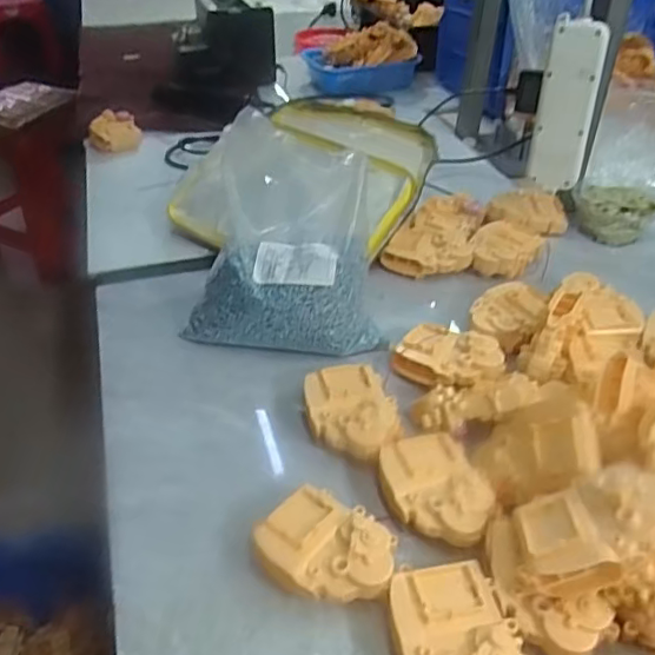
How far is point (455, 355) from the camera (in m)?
0.603
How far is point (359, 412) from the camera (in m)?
0.553
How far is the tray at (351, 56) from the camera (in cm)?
128.3
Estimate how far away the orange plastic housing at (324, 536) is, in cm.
46.1
